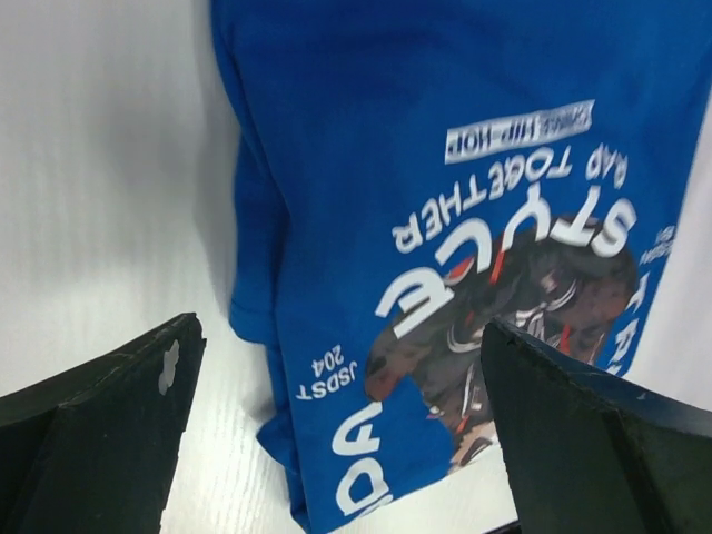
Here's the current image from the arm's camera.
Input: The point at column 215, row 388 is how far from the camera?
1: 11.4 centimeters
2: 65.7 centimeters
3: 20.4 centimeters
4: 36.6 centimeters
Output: 3
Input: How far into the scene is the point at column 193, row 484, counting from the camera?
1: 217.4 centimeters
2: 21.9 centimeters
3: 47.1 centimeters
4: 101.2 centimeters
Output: 2
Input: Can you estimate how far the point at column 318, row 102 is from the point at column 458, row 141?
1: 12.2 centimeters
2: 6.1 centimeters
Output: 2
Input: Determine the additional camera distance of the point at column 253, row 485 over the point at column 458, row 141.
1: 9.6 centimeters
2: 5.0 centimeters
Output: 2
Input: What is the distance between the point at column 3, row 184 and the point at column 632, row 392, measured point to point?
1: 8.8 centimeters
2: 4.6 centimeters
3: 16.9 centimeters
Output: 3
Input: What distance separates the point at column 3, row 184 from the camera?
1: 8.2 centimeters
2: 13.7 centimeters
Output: 2
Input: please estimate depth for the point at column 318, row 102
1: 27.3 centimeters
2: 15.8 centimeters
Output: 2
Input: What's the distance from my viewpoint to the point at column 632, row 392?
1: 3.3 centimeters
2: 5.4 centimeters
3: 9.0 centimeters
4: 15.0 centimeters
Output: 3
